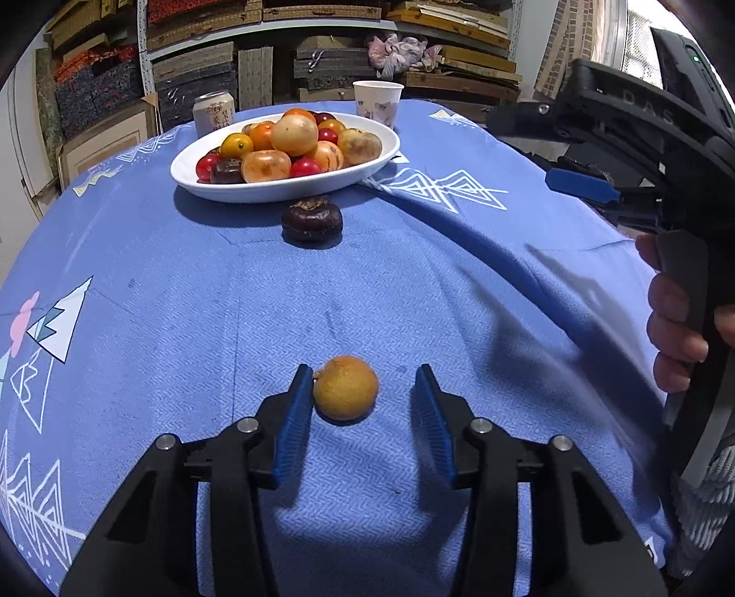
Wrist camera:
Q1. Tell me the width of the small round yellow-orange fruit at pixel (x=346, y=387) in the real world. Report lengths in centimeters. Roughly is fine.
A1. 3 cm.

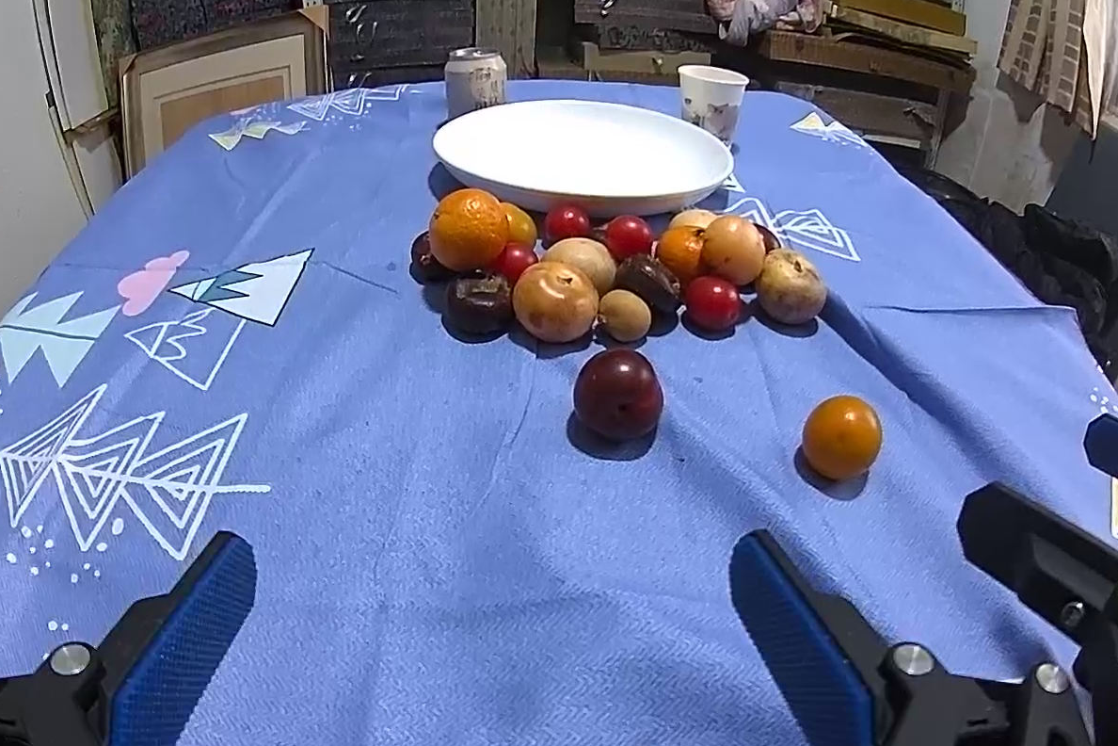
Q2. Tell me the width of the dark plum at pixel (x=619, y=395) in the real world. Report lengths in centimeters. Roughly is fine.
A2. 4 cm.

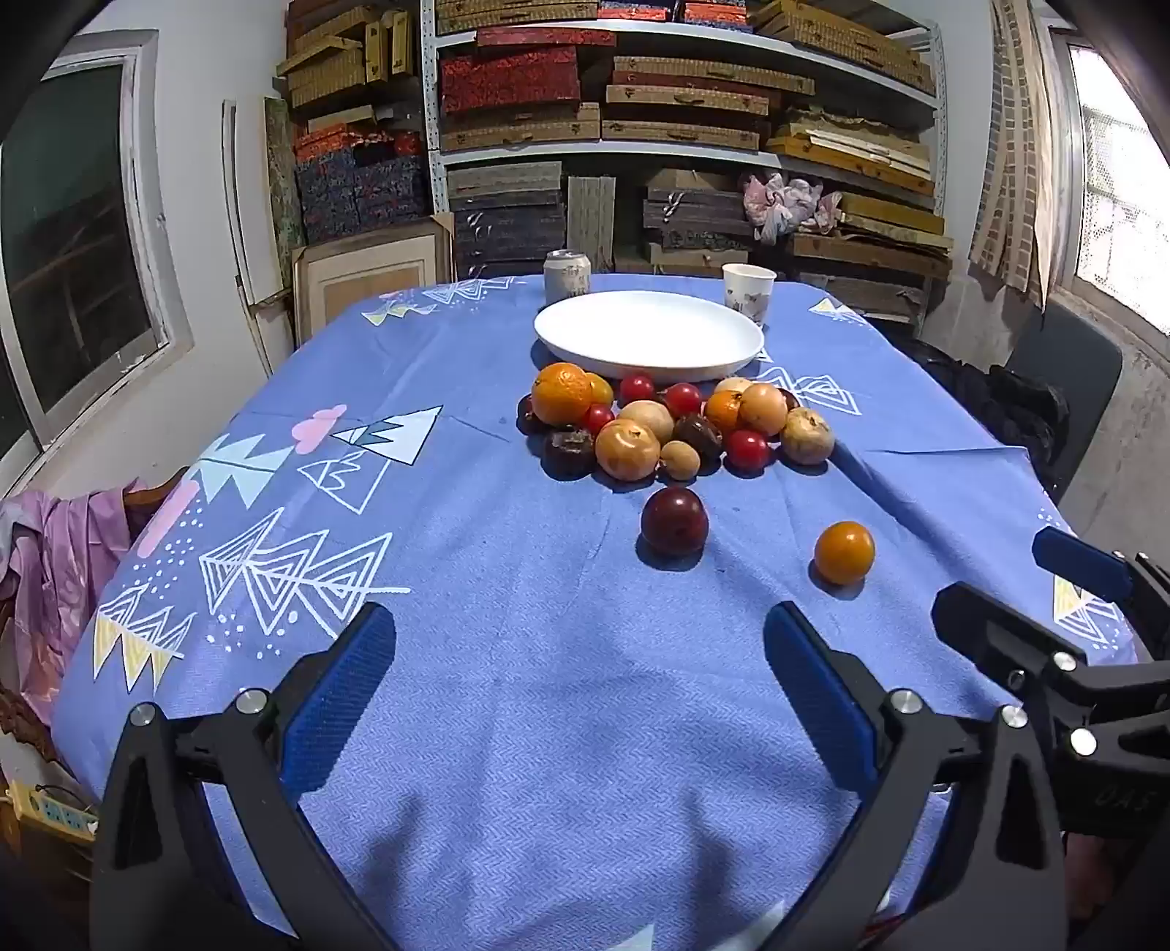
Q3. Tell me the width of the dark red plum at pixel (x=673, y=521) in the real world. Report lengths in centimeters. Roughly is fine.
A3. 4 cm.

